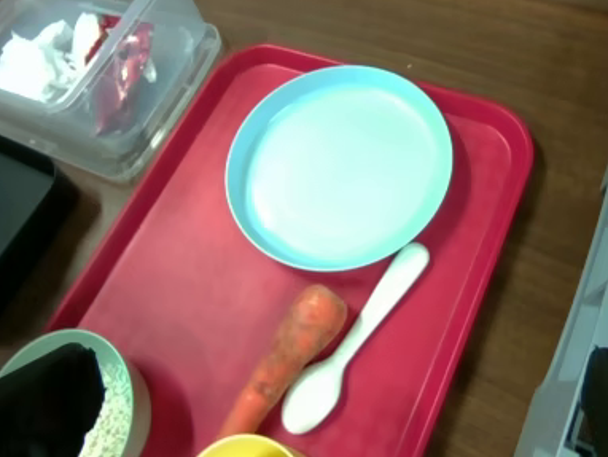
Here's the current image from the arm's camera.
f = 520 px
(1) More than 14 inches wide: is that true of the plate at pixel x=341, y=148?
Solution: No
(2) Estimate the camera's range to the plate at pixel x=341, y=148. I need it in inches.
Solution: I'd estimate 17.1 inches.
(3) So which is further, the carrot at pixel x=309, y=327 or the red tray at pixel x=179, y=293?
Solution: It's the red tray.
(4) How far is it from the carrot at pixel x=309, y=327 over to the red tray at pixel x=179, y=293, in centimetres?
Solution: I get 13.0 centimetres.
